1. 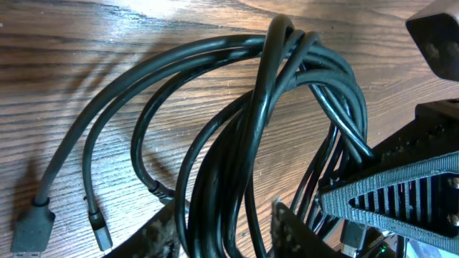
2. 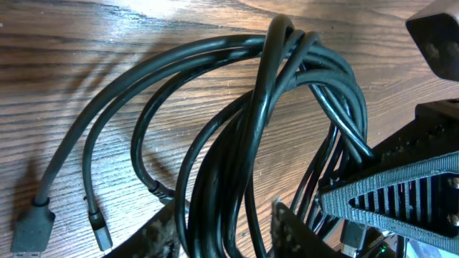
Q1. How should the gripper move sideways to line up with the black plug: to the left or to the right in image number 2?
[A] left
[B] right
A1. [A]

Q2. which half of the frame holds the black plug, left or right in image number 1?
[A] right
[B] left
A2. [B]

